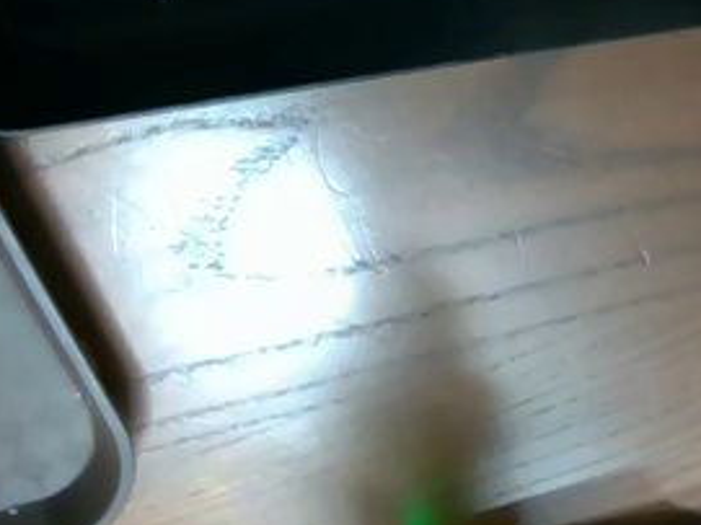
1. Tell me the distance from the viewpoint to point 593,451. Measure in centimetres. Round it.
30 centimetres
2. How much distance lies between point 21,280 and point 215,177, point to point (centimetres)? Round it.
7 centimetres
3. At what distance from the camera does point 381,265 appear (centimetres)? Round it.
25 centimetres
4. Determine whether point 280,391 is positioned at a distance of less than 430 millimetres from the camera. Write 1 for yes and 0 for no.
1
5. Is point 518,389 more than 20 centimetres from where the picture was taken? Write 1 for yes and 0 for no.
1
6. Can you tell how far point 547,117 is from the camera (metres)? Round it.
0.23 metres
